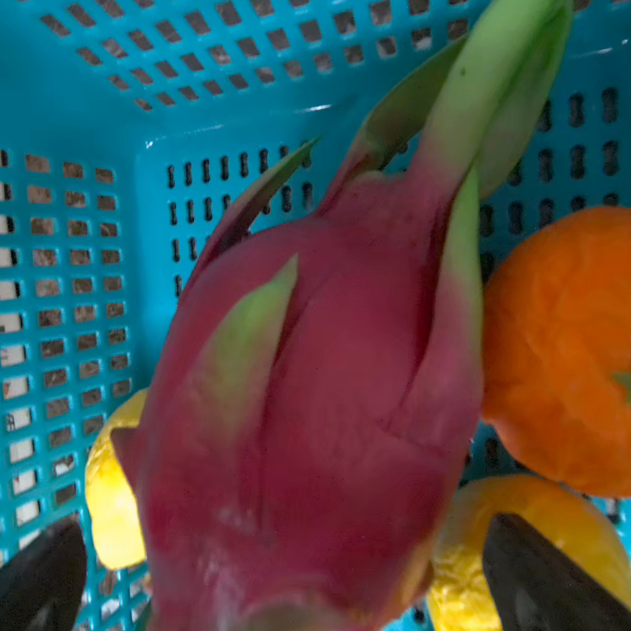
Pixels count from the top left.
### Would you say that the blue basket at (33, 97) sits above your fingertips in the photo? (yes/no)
Yes

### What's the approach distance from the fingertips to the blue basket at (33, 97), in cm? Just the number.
10.1

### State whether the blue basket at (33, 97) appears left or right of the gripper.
left

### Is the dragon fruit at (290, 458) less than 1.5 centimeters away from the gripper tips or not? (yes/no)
No

